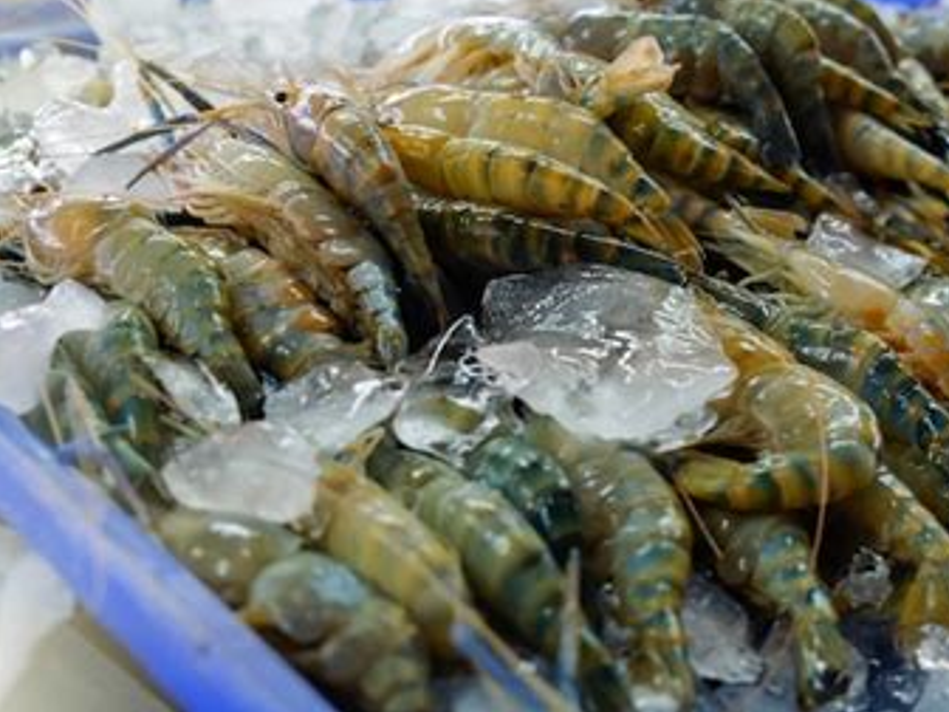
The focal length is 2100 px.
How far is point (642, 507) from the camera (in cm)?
60.1
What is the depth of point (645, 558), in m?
0.587
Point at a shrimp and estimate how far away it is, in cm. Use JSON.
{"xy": [634, 563], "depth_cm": 58.7}
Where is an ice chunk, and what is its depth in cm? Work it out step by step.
Location: (605, 354)
Edge pixels: (484, 312), (724, 391)
Span in pixels = √((724 - 484)² + (391 - 312)²) = 253 px
True span ≈ 7.8 cm
Depth = focal length × true span / span in pixels = 2100 × 7.8 / 253 = 64.7 cm
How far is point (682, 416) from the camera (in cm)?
62.8
